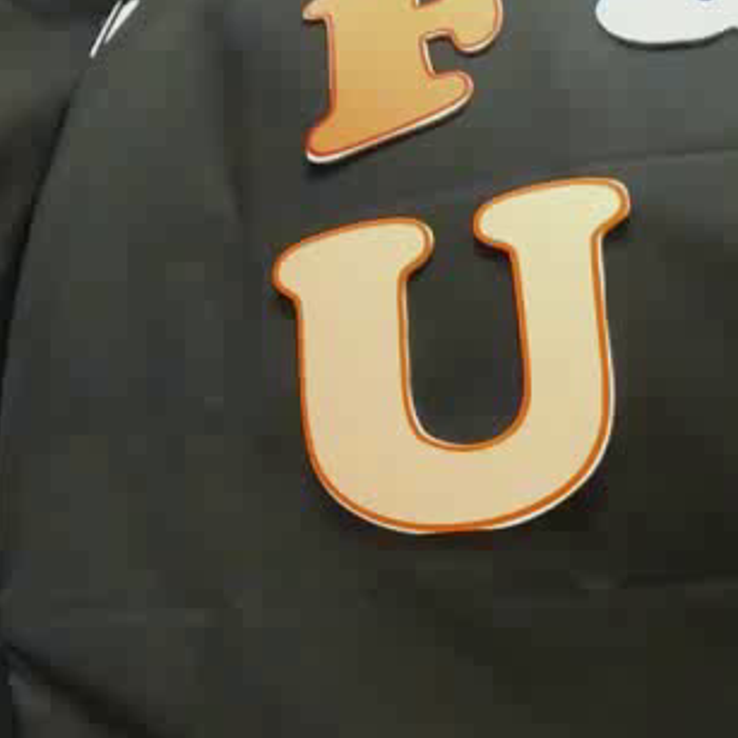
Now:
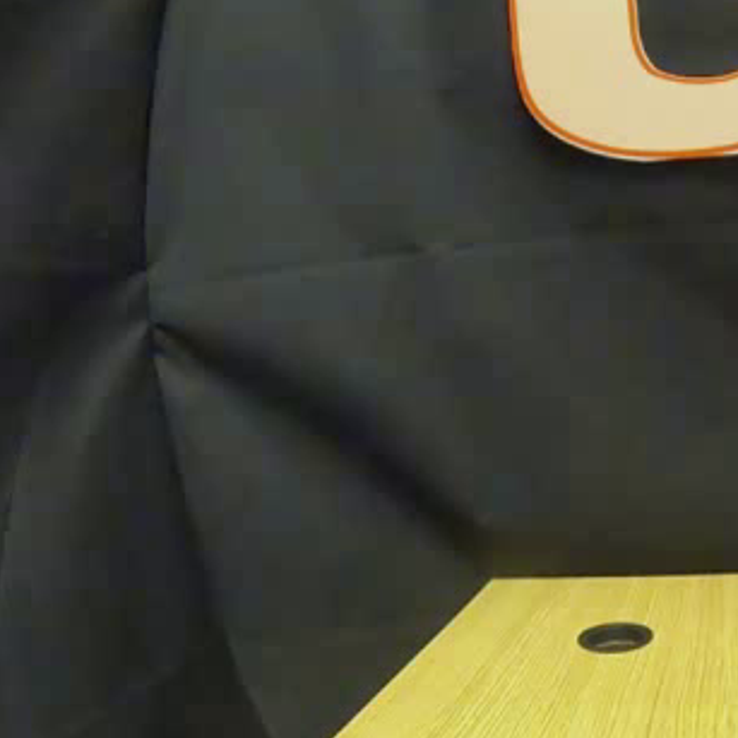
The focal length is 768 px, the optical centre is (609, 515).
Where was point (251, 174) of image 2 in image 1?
[81, 511]
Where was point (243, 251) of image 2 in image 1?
[77, 585]
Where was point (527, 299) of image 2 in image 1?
[316, 655]
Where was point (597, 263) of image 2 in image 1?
[375, 624]
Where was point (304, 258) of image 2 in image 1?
[127, 599]
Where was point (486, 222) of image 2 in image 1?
[278, 580]
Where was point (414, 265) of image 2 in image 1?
[219, 616]
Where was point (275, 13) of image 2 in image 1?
[102, 343]
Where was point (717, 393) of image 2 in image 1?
out of view
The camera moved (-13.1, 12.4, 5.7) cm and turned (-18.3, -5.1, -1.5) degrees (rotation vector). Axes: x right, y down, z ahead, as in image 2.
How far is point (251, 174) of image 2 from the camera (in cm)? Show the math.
Match in image 1: (81, 511)
Lens distortion: too large to triangulate
Depth: about 55.9 cm
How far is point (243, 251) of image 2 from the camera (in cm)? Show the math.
Match in image 1: (77, 585)
Lens distortion: too large to triangulate
Depth: about 57.9 cm
